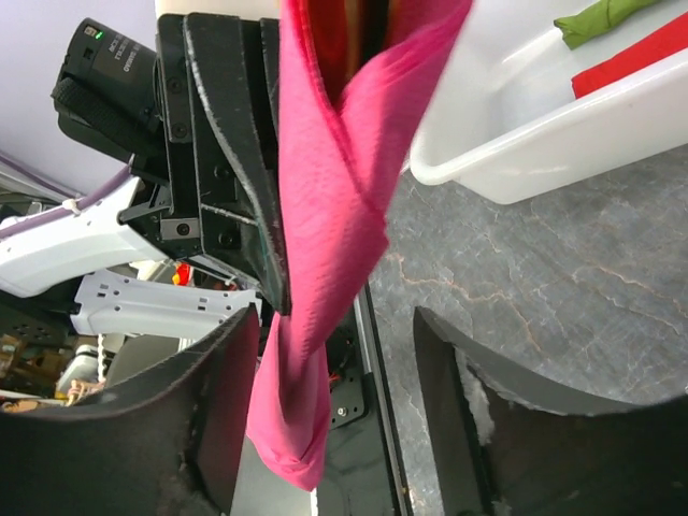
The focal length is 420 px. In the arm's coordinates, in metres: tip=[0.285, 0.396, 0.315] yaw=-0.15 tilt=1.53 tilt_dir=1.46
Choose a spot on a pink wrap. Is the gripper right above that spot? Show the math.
Pink wrap: at (342, 151)
Where the gripper would land: (336, 317)
Offset right in the image ≈ 0.056 m
Offset up in the image ≈ -0.007 m (as if seen from straight overhead; perspective puts the point's pixel above the landing spot)
Image right, in the arm's axes = (cos(yaw), sin(yaw)) = (cos(-0.15), sin(-0.15)) = (0.989, -0.149)
Image up, in the arm's axes = (-sin(yaw), cos(yaw)) = (0.149, 0.989)
Move = offset right × image right + offset up × image up = 0.056 × (0.989, -0.149) + (-0.007) × (0.149, 0.989) = (0.054, -0.015) m
Goal = tip + move = (0.285, 0.396) + (0.054, -0.015) = (0.339, 0.381) m
Distance to move = √(0.054² + (-0.015)²) = 0.056 m
Lined up (within 0.02 m)? 0.056 ≥ 0.02, so no
